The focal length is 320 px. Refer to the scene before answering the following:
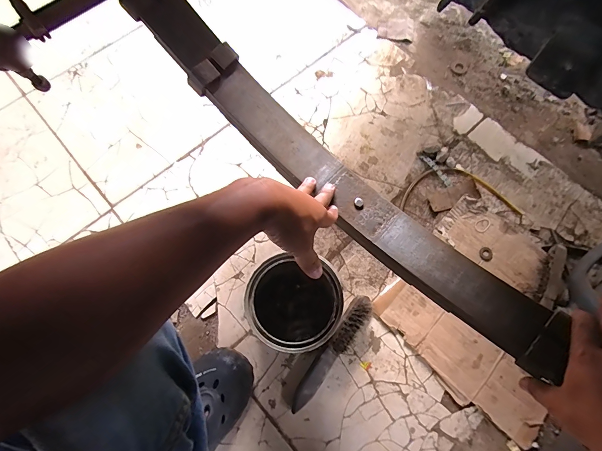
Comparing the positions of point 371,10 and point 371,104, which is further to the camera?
point 371,10

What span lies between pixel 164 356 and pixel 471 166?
0.729m

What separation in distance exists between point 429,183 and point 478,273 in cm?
36.4

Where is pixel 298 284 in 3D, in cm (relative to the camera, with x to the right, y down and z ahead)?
(-0.5, 11.5, 62.9)

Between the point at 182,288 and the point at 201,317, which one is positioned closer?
the point at 182,288

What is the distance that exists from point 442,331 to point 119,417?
0.567m

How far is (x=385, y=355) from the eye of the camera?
2.021 feet

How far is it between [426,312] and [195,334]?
0.452m

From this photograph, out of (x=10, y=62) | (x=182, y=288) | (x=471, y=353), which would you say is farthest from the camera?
(x=471, y=353)

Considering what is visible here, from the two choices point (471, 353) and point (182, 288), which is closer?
point (182, 288)

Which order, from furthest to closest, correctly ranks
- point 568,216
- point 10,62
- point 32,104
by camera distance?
1. point 32,104
2. point 568,216
3. point 10,62

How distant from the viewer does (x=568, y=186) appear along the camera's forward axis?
71.5 centimetres

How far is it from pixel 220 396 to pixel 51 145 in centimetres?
67.9

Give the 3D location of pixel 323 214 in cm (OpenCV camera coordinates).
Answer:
(2.4, -1.1, 33.9)

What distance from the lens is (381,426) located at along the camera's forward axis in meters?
0.573

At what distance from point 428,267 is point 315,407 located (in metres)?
0.345

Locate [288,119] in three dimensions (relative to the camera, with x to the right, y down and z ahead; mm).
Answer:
(-18, -148, 454)

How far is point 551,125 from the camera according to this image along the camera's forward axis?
0.758 metres

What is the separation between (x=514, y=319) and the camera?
37.1cm

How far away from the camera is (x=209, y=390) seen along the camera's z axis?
53.4 cm

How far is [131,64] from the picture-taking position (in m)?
0.840

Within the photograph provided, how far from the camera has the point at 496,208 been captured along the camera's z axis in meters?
0.700

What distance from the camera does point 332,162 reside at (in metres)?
0.452
